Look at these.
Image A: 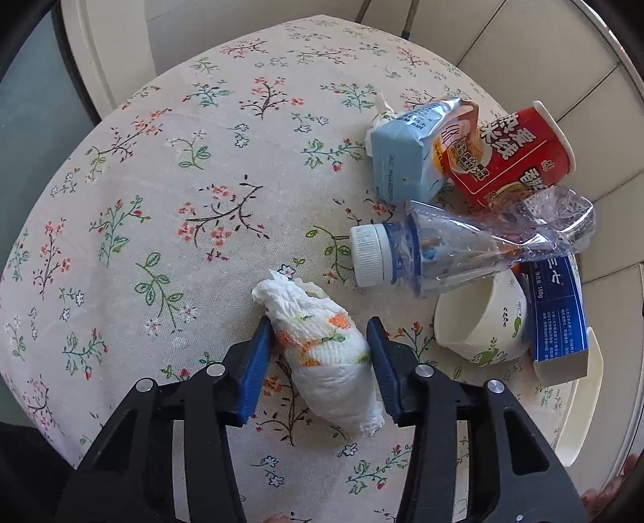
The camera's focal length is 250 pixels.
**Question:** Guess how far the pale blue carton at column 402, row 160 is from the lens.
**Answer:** 0.123 m.

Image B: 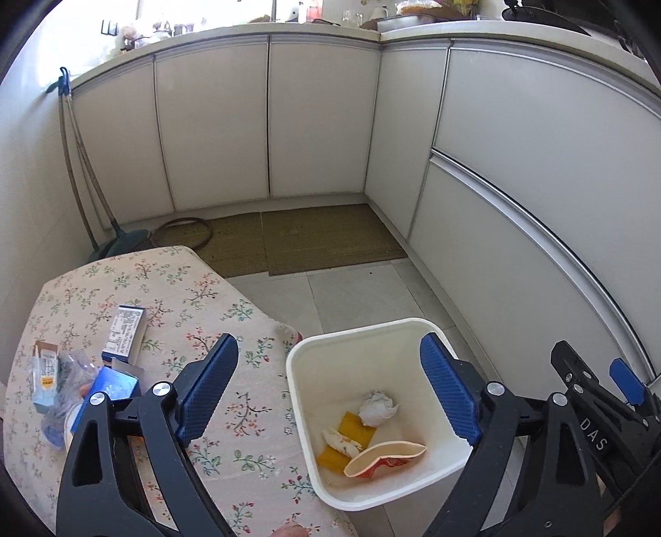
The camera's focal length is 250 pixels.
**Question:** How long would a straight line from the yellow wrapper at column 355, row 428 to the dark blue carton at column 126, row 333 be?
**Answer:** 0.442 m.

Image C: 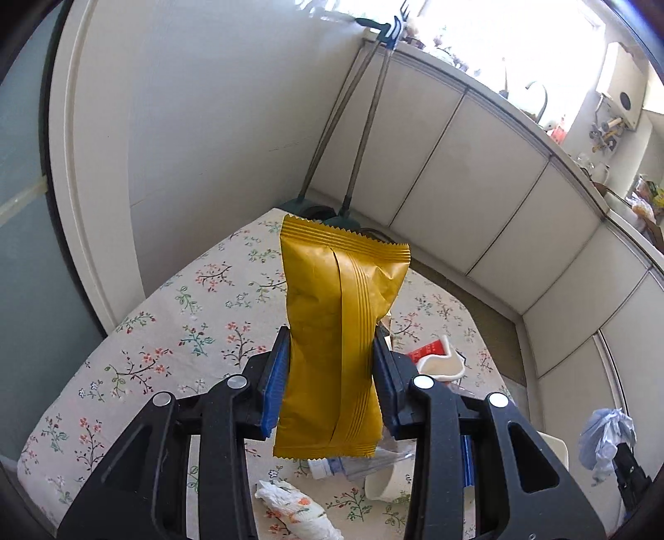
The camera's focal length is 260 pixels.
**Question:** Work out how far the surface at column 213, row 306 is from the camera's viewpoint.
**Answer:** 0.289 m.

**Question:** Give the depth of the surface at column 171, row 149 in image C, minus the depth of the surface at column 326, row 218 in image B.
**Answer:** -0.713 m.

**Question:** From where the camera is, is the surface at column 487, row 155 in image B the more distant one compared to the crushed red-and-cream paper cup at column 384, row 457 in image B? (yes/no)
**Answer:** Yes.

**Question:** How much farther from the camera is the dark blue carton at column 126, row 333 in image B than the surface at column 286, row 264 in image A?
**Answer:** 0.131 m.

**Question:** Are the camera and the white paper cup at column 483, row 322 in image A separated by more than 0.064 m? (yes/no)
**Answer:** Yes.

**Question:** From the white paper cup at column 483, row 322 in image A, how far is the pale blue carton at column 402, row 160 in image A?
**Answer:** 0.097 m.

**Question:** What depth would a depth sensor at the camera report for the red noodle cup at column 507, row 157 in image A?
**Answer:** 0.109 m.

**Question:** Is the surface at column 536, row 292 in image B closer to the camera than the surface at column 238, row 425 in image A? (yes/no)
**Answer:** No.

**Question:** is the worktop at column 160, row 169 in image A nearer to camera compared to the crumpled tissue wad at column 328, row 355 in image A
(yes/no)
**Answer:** No.

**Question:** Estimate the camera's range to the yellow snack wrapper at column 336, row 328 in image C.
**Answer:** 0.111 m.

